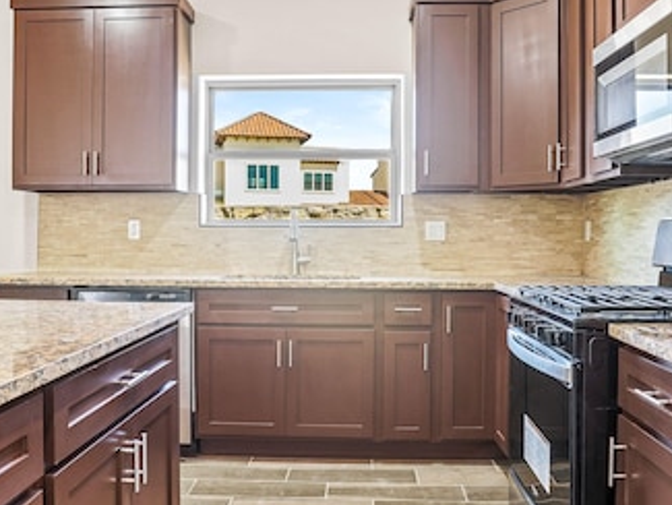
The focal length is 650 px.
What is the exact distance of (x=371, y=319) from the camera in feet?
10.2

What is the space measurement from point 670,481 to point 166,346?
4.35ft

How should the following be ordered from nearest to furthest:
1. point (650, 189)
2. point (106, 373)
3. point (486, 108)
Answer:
point (106, 373) → point (650, 189) → point (486, 108)

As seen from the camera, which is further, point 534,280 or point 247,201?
point 247,201

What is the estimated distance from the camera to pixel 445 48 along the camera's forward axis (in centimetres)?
329

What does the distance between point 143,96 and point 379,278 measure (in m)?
1.55

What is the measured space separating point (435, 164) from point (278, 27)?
123 centimetres

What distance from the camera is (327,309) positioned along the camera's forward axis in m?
3.11

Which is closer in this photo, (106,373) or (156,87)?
(106,373)

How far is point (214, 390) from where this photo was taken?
317 cm

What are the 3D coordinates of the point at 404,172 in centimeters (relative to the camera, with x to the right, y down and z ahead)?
(39, -46, 368)

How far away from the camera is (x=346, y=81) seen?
12.0 ft

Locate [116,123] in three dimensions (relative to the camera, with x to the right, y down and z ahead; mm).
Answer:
(-1146, -678, 3381)

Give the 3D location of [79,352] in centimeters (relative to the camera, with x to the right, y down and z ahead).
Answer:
(-50, 20, 127)

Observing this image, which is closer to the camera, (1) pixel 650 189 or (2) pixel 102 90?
(1) pixel 650 189

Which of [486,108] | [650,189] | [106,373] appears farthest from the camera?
[486,108]

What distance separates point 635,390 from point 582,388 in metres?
0.15

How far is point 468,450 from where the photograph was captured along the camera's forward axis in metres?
3.15

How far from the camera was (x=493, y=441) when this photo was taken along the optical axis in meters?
3.13

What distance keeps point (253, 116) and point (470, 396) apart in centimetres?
195

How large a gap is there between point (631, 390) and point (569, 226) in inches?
83.0

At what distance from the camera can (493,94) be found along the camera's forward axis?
323cm

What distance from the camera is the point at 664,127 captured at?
73.0 inches
